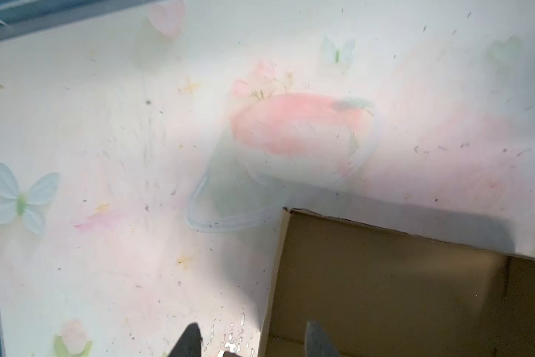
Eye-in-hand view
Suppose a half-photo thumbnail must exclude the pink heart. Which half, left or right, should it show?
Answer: Right
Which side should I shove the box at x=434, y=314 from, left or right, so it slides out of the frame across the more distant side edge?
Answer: Right
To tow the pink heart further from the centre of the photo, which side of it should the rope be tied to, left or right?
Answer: Left
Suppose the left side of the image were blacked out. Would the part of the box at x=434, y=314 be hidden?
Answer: No
